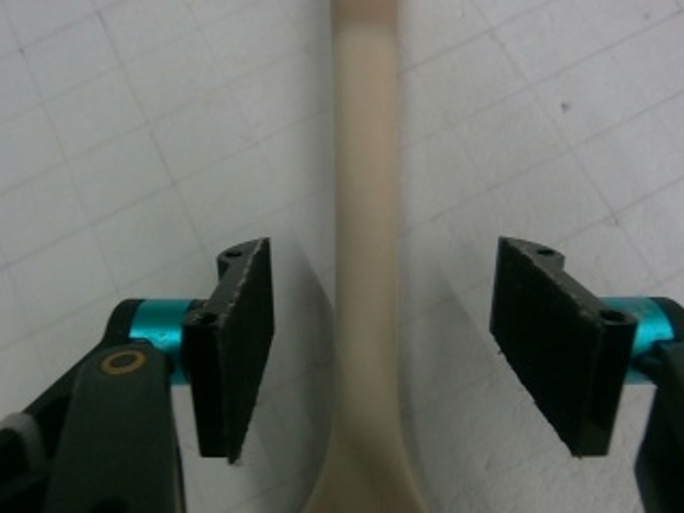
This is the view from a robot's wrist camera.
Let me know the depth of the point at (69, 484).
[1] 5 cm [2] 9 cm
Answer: [1]
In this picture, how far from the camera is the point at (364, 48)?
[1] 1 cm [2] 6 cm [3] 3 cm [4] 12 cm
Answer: [4]
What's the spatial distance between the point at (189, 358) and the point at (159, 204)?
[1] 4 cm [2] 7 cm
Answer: [2]
